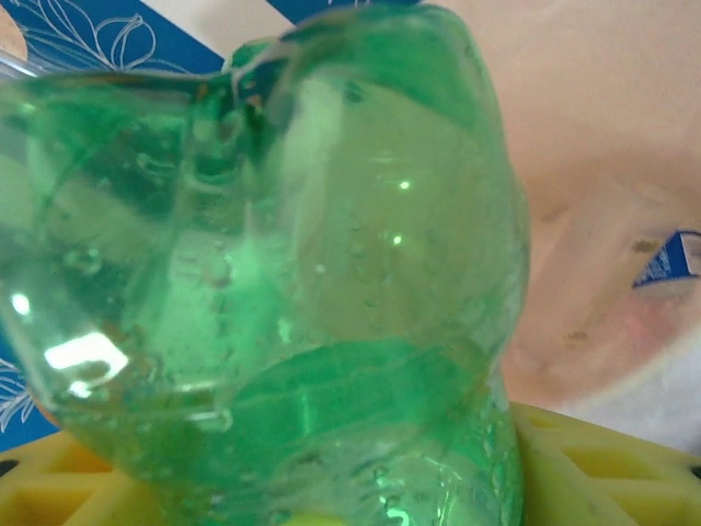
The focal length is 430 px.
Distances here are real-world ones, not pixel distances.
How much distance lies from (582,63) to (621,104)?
0.158ft

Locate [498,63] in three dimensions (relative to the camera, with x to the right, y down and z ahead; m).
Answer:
(0.110, -0.147, 0.314)

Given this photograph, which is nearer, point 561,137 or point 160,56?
point 561,137

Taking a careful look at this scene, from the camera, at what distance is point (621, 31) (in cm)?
25.3

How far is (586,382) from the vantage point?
39.0cm

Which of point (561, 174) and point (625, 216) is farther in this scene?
point (561, 174)

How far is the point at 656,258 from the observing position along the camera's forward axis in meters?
0.356

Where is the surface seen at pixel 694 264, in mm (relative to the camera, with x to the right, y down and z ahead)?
(279, 1, 343)

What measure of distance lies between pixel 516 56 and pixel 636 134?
117 mm

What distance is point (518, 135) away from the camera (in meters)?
0.377

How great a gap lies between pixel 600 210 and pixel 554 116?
0.298 ft

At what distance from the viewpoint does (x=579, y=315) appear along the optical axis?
1.299 feet

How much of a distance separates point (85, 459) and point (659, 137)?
1.278 ft

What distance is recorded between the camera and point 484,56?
313mm

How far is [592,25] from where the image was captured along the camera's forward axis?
26.3cm

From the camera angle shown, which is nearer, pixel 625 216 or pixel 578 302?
pixel 625 216

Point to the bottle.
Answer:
[274, 273]

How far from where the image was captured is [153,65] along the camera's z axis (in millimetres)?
622
